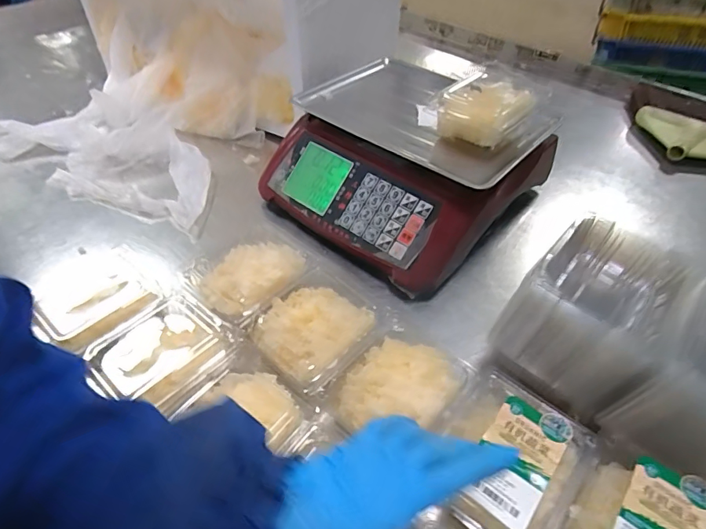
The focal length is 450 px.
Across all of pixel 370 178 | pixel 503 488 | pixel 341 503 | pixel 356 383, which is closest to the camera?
pixel 341 503

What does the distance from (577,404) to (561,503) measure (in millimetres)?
104

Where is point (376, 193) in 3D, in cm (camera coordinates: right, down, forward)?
(3.1, -9.4, 59.5)

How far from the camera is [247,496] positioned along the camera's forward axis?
25.8cm

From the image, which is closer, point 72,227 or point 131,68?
point 72,227

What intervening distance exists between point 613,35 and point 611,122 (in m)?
1.089

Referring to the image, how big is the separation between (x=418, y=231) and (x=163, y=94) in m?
0.553

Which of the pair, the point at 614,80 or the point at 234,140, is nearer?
the point at 234,140

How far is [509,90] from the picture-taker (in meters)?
0.604

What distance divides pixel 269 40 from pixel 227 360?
2.330ft

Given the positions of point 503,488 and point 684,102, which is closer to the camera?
point 503,488

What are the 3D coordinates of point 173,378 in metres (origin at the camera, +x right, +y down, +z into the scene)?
(-0.167, 0.106, 0.423)

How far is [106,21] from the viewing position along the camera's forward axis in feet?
2.866

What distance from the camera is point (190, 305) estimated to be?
0.485m

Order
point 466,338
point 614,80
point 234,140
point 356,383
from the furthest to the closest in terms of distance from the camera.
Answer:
point 614,80 > point 234,140 > point 466,338 > point 356,383

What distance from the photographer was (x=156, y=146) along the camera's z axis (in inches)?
29.54

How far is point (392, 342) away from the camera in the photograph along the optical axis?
47.3cm

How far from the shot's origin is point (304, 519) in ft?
0.854

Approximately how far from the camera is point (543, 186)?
74.8 cm

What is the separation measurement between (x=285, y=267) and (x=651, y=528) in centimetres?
40.6

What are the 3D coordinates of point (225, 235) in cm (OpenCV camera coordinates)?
(-17.5, -4.0, 62.5)

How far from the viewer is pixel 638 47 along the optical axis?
1.690 meters

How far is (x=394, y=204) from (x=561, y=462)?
339 mm
